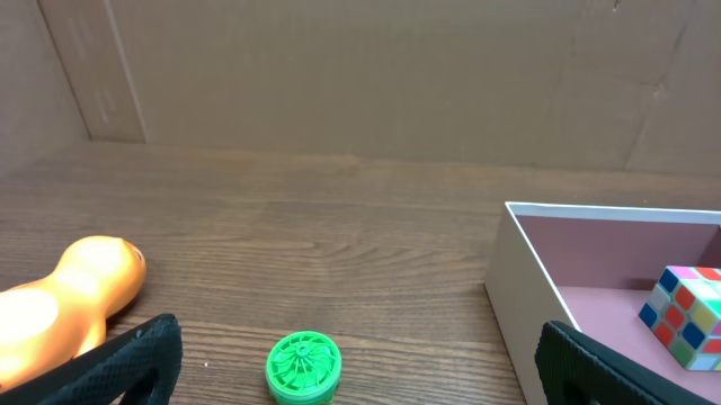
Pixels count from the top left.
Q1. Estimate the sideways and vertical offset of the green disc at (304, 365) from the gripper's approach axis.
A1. Left 3.8 centimetres, then down 13.1 centimetres.

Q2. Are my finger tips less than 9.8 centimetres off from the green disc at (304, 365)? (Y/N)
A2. N.

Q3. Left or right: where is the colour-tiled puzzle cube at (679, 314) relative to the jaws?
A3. Right.

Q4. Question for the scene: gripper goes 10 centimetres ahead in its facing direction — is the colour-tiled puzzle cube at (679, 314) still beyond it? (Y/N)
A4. Y.

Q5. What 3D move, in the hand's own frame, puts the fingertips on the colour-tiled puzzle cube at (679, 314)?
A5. Right 24.7 centimetres, then down 13.0 centimetres, then forward 14.5 centimetres.

